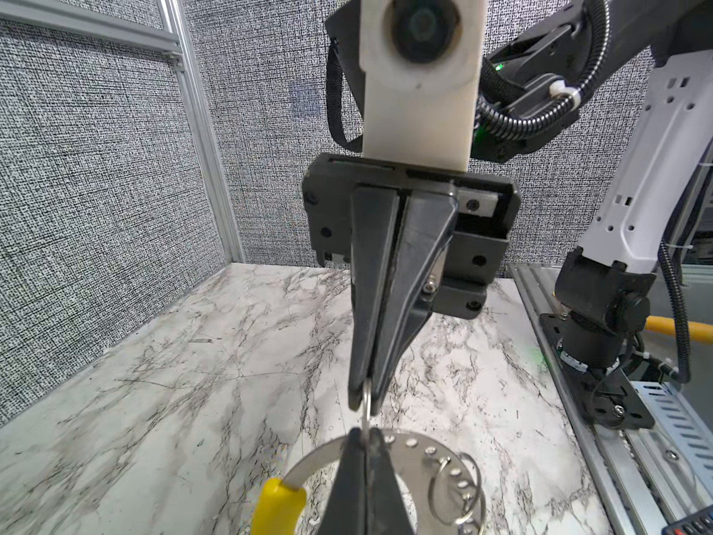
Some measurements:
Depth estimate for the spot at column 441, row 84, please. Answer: 4.1 inches
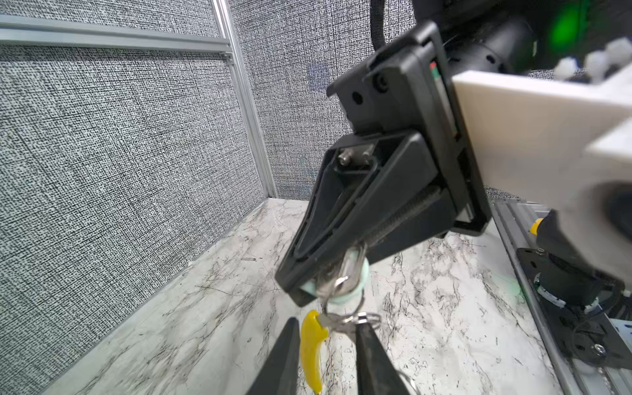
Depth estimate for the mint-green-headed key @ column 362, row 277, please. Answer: 3.3 inches
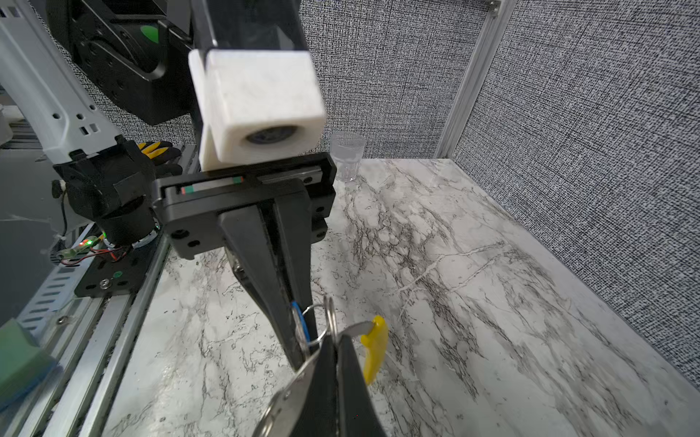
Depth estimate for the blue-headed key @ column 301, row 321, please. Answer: 4.6 inches
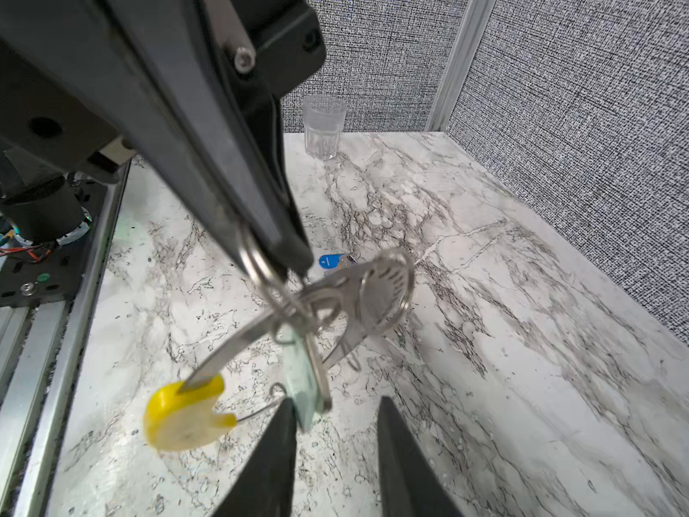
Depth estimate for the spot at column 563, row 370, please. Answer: 13.6 inches
